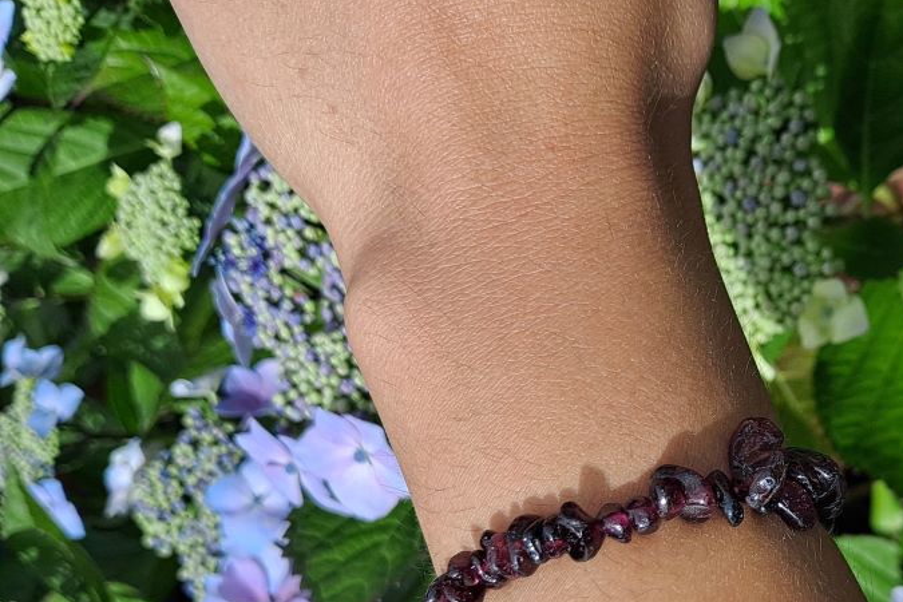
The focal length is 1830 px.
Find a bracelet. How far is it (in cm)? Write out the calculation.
Pixel: (666, 496)
Edge pixels: (426, 601), (827, 456)
Size in pixels = √((827 - 426)² + (601 - 456)²) = 426 px
Actual size ≈ 7.1 cm
Distance = focal length × actual size / size in pixels = 1830 × 7.1 / 426 = 30.5 cm
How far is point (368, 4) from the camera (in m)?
0.328
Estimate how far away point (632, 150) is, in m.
0.322
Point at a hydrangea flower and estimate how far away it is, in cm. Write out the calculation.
Pixel: (763, 201)
Edge pixels: (752, 83), (776, 335)
Size in pixels = √((776 - 752)² + (335 - 83)²) = 253 px
Actual size ≈ 5.6 cm
Distance = focal length × actual size / size in pixels = 1830 × 5.6 / 253 = 40.5 cm
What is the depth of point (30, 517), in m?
0.437
